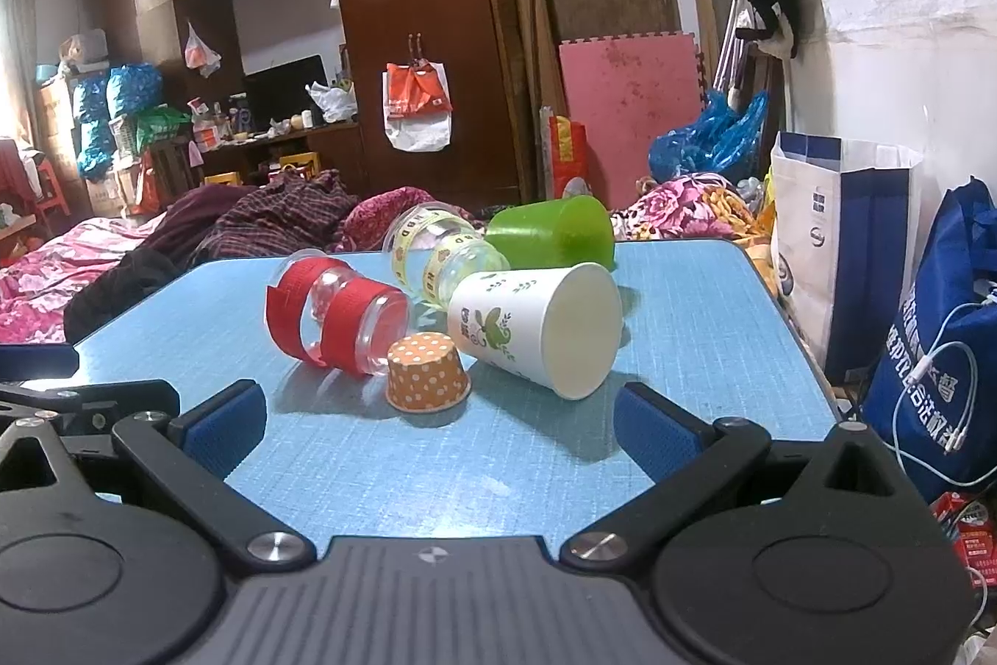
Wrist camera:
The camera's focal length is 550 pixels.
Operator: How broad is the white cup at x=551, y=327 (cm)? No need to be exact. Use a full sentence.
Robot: The real width of the white cup at x=551, y=327 is roughly 6 centimetres.
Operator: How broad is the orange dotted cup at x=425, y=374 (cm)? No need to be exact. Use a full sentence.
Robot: The real width of the orange dotted cup at x=425, y=374 is roughly 4 centimetres.
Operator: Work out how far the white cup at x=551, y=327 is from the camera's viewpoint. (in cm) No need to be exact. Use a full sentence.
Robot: The z-distance from the camera to the white cup at x=551, y=327 is 25 centimetres.
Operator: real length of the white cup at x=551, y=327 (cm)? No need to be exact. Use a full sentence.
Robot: Based on the photo, the length of the white cup at x=551, y=327 is estimated at 9 centimetres.
